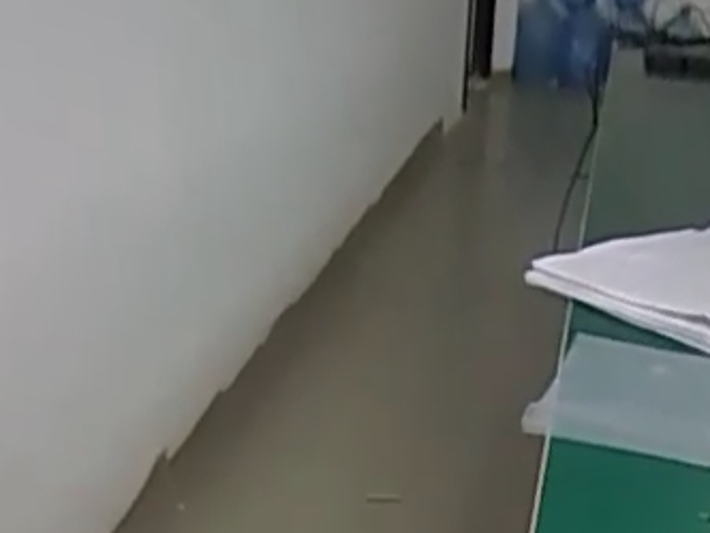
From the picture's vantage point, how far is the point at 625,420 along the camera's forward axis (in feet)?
2.495

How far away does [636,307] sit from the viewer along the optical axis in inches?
38.81

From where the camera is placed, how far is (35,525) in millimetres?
1745

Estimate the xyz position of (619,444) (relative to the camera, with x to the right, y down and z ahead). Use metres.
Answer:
(0.167, 0.113, 0.742)

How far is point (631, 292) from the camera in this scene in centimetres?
101.6

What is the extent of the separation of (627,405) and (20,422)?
3.702ft

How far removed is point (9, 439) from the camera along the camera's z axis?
170.6 centimetres

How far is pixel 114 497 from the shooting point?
6.500 ft

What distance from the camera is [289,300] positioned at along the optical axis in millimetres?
2934

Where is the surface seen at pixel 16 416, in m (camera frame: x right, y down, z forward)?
(-0.450, 0.204, 1.711)

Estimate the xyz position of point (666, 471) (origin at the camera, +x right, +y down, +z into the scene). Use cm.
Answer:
(19.4, 12.9, 72.7)

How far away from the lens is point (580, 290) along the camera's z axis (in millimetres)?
1022

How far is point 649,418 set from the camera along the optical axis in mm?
769
